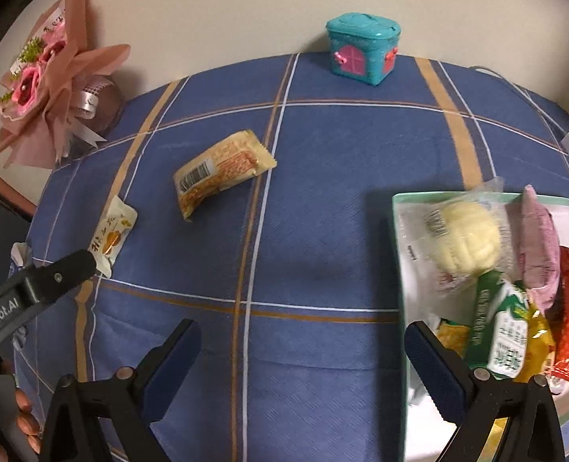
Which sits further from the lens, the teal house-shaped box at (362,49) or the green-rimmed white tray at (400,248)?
The teal house-shaped box.
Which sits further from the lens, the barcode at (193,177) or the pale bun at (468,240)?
The barcode.
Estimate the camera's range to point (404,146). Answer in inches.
8.4 in.
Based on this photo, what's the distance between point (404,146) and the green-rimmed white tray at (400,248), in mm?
119 mm.
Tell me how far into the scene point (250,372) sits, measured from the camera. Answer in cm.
16.4 cm.
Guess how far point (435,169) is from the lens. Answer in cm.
19.8 cm.
